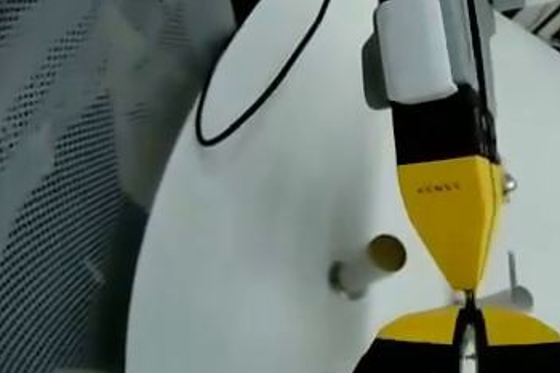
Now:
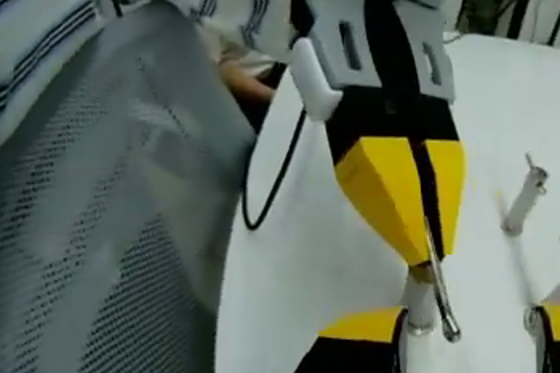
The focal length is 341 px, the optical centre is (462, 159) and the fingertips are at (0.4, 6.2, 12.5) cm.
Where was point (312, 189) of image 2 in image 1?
[281, 123]
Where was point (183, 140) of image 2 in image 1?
out of view
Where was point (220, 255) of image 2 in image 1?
[159, 153]
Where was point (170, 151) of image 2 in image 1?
[140, 5]
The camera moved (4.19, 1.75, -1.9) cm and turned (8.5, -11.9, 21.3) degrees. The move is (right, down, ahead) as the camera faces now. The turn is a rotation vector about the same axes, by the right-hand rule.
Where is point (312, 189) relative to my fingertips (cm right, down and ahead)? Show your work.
Match in image 1: (281, 123)
Lens distortion: too large to triangulate
Depth ~ 25.3 cm
Right of the camera ~ -11.9 cm
Down from the camera ~ 2.4 cm
From the fingertips = (right, down, depth) - fingertips = (-11.9, 2.4, 25.3) - (0.4, 6.2, 12.5) = (-12.3, -3.8, 12.8) cm
If I closed now, would that point be between the fingertips? no
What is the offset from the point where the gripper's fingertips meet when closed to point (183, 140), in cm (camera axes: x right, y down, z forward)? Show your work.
Match in image 1: out of view, so can't triangulate
Depth ~ 19.8 cm
Right of the camera ~ -21.6 cm
Down from the camera ~ -1.5 cm
From the fingertips = (right, down, depth) - fingertips = (-21.6, -1.5, 19.8) - (0.4, 6.2, 12.5) = (-22.0, -7.7, 7.3) cm
If I closed now, would that point be between the fingertips? no
